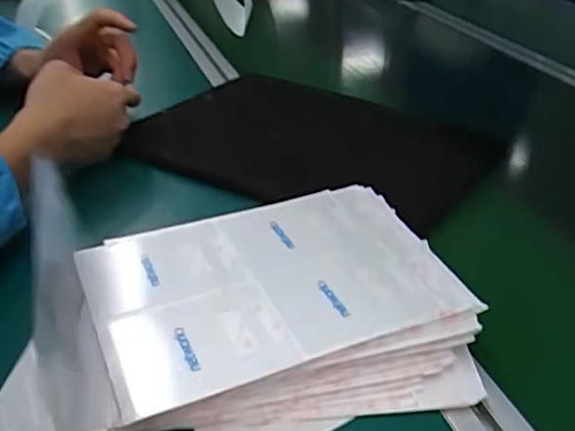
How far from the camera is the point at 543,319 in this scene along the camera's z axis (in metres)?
0.783

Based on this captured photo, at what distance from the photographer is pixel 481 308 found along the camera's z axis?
351mm

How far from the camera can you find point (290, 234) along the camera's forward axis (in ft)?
1.394

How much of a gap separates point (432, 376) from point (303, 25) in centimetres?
179.8

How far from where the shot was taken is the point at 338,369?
1.082 feet

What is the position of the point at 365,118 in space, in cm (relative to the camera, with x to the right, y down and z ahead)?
(9.3, -11.3, 71.4)

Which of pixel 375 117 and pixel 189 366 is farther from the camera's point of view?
pixel 375 117

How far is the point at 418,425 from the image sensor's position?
0.320m

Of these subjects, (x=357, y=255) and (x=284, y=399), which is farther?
(x=357, y=255)

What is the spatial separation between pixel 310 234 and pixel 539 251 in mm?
445

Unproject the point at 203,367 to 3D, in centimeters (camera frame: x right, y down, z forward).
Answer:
(-4.5, 8.1, 32.2)

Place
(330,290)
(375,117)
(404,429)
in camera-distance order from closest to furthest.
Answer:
(404,429) → (330,290) → (375,117)

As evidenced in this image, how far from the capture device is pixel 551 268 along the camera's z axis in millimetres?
746

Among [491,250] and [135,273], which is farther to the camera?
[491,250]

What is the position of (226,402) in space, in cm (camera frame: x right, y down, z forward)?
(-3.3, 10.0, 31.8)

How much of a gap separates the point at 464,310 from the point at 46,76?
1.368 ft

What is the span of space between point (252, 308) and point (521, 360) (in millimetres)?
597

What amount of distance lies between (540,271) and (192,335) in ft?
1.844

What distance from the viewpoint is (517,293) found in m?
0.770

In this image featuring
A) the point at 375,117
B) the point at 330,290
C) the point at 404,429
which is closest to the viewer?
the point at 404,429

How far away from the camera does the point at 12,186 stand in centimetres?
47.2

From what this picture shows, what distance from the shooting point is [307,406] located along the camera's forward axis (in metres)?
0.327

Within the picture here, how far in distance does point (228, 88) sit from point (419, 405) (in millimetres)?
522
